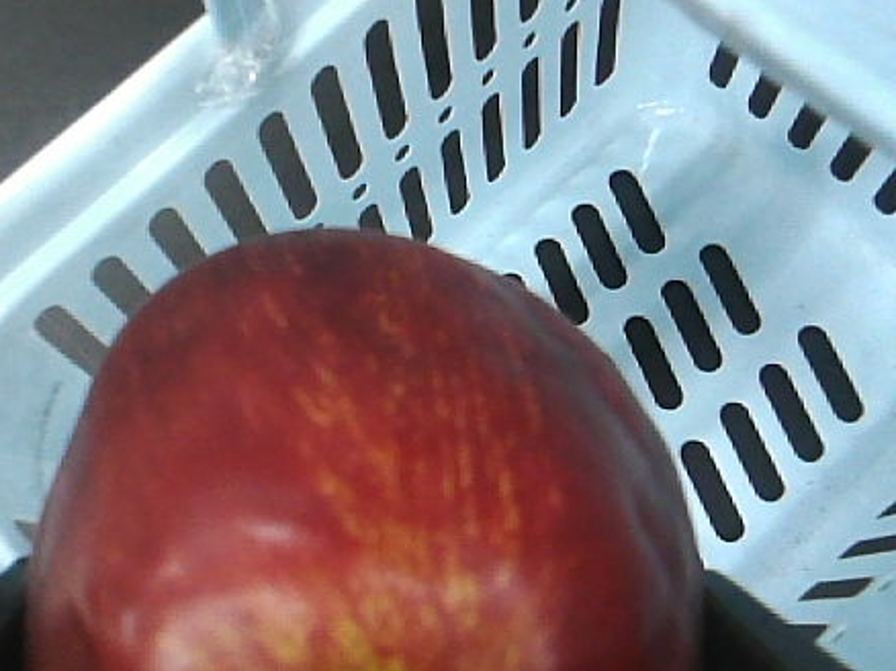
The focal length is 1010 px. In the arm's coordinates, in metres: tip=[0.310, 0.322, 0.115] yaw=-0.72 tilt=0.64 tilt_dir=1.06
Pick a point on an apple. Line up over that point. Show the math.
Apple: pixel (365, 582)
Going straight down, the gripper lands at: (376, 638)
Gap right in the image ~ 0.005 m
Gap up in the image ~ 0.004 m
Image right, in the arm's axes = (cos(yaw), sin(yaw)) = (cos(-0.72), sin(-0.72)) = (0.752, -0.659)
Image up, in the arm's axes = (-sin(yaw), cos(yaw)) = (0.659, 0.752)
Move = gap right * image right + gap up * image up = 0.005 * (0.752, -0.659) + 0.004 * (0.659, 0.752) = (0.006, 0.000) m
Target = tip + move = (0.310, 0.322) + (0.006, 0.000) = (0.316, 0.322) m
Length of the move = sqrt(0.006**2 + 0.000**2) = 0.006 m
Lined up before the move (within 0.02 m)? 0.006 < 0.02, so yes
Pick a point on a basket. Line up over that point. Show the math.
Basket: pixel (774, 217)
Going straight down, the gripper lands at: (376, 638)
Gap right in the image ~ 0.105 m
Gap up in the image ~ 0.138 m
Image right, in the arm's axes = (cos(yaw), sin(yaw)) = (cos(-0.72), sin(-0.72)) = (0.752, -0.659)
Image up, in the arm's axes = (-sin(yaw), cos(yaw)) = (0.659, 0.752)
Move = gap right * image right + gap up * image up = 0.105 * (0.752, -0.659) + 0.138 * (0.659, 0.752) = (0.170, 0.035) m
Target = tip + move = (0.310, 0.322) + (0.170, 0.035) = (0.480, 0.357) m
Length of the move = sqrt(0.170**2 + 0.035**2) = 0.174 m
Lined up before the move (within 0.02 m)? 0.174 >= 0.02, so no
